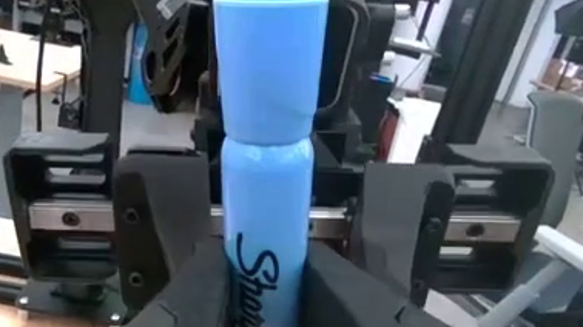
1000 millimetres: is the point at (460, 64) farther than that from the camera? no
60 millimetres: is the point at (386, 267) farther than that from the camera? yes
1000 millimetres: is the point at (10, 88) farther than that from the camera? yes
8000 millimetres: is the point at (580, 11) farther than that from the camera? no
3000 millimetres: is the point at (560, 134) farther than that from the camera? no
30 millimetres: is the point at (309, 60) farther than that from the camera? yes
